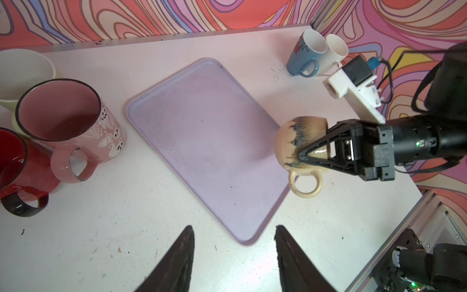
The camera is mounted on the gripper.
<question>By how much, and which way, is the lilac tray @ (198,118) off to the side of the gripper?
(A) left 0.08 m
(B) right 0.08 m</question>
<answer>A</answer>
<question>Which ways, and how much each, should the gripper shift so its fingertips land on the pink ghost-print mug?
(A) right 0.27 m, then up 0.01 m, then forward 0.19 m
(B) left 0.27 m, then up 0.01 m, then forward 0.19 m</question>
<answer>B</answer>
